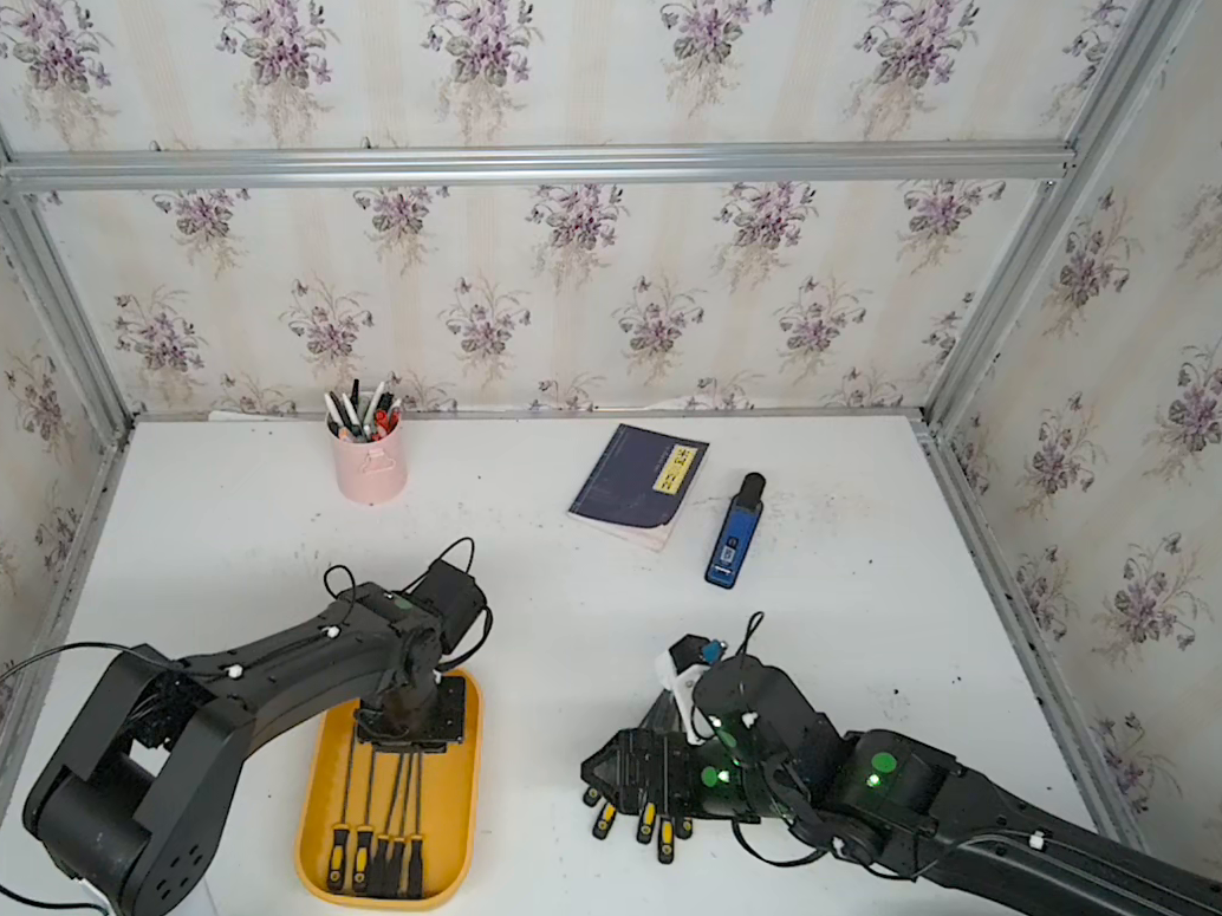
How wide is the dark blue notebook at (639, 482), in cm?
12.8
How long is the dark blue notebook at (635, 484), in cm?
19.2
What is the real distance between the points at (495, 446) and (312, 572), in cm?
31.3
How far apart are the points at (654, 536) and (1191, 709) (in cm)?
56.3
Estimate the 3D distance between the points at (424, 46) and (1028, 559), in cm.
94.8
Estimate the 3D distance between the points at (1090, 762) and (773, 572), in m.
0.393
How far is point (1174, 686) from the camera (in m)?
0.871
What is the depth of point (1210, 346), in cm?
82.8
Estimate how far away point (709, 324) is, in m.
1.174
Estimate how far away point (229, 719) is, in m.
0.477
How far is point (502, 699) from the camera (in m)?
0.965
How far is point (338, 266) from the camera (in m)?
1.096
